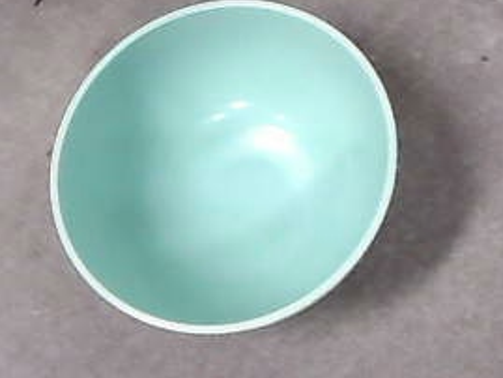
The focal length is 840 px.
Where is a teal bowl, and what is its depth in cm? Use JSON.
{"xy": [223, 154], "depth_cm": 34.1}
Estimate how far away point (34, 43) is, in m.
0.388
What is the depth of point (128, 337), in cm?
33.7
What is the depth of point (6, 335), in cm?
35.2
